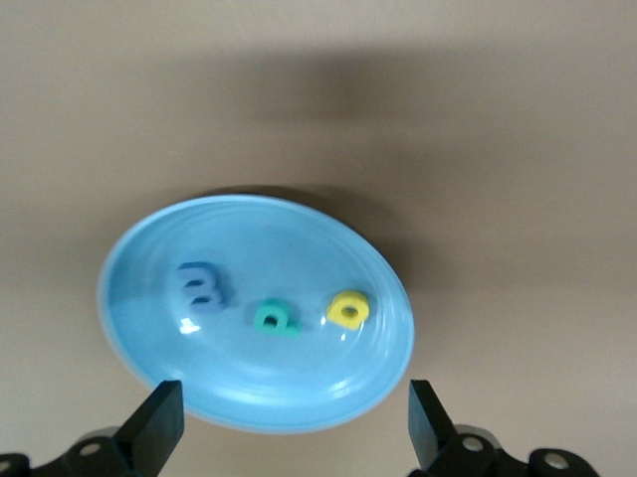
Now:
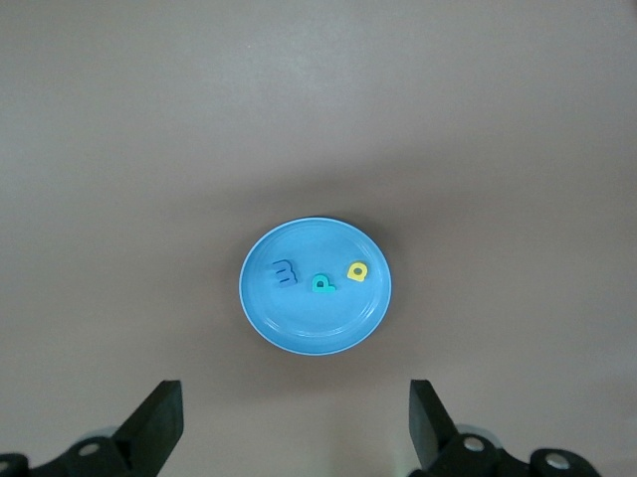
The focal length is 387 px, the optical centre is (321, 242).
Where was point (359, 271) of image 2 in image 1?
[353, 313]
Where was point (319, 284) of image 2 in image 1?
[270, 321]
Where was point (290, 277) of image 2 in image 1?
[212, 297]
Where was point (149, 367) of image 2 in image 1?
out of view
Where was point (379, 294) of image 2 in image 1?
[385, 359]
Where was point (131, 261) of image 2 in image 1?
out of view
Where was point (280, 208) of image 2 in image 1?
[201, 153]
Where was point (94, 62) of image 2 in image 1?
out of view
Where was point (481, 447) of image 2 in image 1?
on the gripper
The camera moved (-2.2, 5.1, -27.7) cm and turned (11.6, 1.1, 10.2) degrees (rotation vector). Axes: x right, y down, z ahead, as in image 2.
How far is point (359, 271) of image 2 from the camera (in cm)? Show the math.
In image 1: (353, 313)
Lens distortion: small
Without the rotation = (353, 313) rotated by (-11.6, -1.1, -10.2) degrees = (367, 391)
Parallax in y = 391 - 271 = 120 px
Pixels from centre = 391 - 242 = 149 px
Depth = (focal length · move down - pixels from centre · move ahead) / parallax = (387 · 5.1 - 149 · (-27.7)) / 120 = (1973.7 - (-4127.3)) / 120 = 6101 / 120 = 50.8 cm
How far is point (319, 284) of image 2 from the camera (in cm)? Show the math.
In image 1: (270, 321)
Lens distortion: small
Without the rotation = (270, 321) rotated by (-11.6, -1.1, -10.2) degrees = (282, 417)
Parallax in y = 417 - 284 = 133 px
Pixels from centre = 417 - 242 = 175 px
Depth = (focal length · move down - pixels from centre · move ahead) / parallax = (387 · 5.1 - 175 · (-27.7)) / 133 = (1973.7 - (-4847.5)) / 133 = 6821.2 / 133 = 51.3 cm
